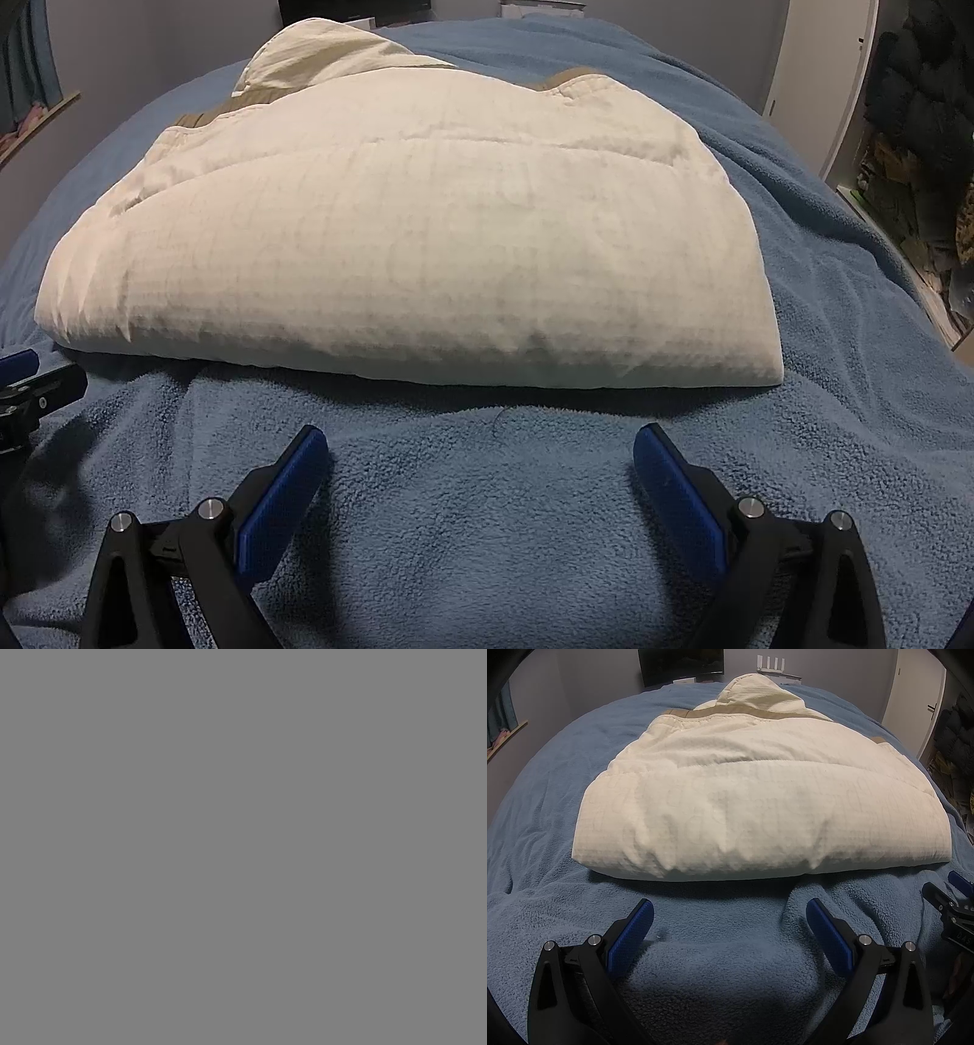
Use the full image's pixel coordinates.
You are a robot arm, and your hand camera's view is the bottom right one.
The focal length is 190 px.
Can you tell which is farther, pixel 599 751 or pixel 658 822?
pixel 599 751

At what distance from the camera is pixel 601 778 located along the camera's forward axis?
0.598ft

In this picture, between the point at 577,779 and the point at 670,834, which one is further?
the point at 577,779

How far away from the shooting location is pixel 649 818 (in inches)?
6.26

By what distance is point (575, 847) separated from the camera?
157 millimetres

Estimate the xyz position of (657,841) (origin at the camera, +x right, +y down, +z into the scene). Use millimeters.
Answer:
(-64, -7, 156)

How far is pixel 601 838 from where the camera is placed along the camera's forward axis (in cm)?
15.8

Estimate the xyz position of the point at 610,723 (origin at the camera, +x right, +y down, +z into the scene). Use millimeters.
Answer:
(-440, -459, 462)

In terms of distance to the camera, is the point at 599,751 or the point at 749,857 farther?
the point at 599,751

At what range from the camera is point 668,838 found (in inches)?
6.11

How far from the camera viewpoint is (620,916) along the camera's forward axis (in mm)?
166

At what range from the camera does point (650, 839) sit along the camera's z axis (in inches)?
6.14

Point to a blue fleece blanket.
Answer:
[548,801]

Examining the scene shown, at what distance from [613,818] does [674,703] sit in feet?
1.956

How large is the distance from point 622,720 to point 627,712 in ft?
0.329

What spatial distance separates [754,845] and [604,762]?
38.2cm

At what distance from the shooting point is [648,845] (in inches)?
6.13
